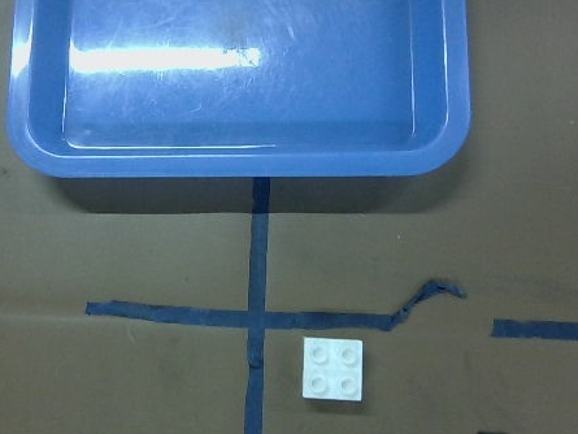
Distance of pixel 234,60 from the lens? approximately 37.8cm
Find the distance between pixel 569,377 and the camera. approximately 34.5cm
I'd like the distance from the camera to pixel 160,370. approximately 34.5cm
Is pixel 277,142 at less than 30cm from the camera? nope
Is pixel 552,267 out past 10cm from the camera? yep
